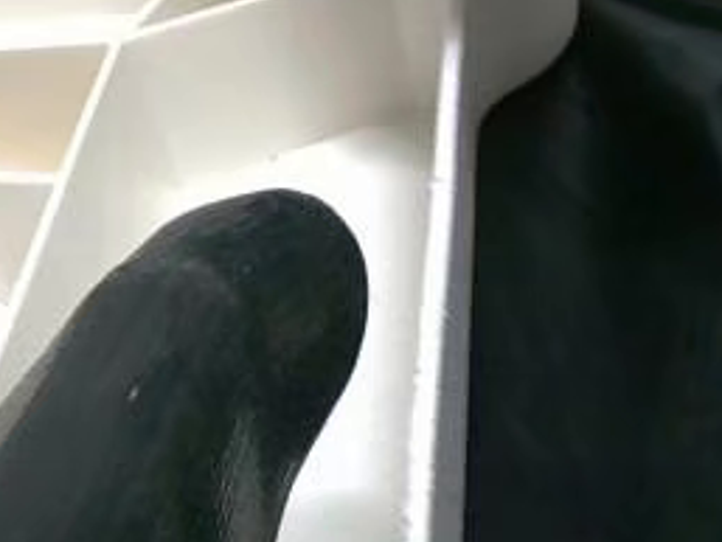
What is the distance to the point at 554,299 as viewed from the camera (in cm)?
16.5

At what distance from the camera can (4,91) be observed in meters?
0.191

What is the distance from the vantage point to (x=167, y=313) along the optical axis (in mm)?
75

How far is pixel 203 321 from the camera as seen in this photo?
7.5cm

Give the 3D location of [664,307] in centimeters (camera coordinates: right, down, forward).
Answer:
(4.5, 0.5, 16.5)

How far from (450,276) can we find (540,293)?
1.32 inches

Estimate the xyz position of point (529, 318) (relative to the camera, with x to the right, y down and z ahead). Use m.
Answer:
(0.025, 0.007, 0.163)

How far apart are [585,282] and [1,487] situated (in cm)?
11.7

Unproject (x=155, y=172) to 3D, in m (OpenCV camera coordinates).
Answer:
(-0.033, -0.016, 0.191)

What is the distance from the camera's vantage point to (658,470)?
14.9 cm

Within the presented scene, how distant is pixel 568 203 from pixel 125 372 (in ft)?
0.394

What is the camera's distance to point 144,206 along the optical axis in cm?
18.7

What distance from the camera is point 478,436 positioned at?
0.502 feet

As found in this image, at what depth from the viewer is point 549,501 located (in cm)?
14.8

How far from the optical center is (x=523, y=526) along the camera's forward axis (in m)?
0.146
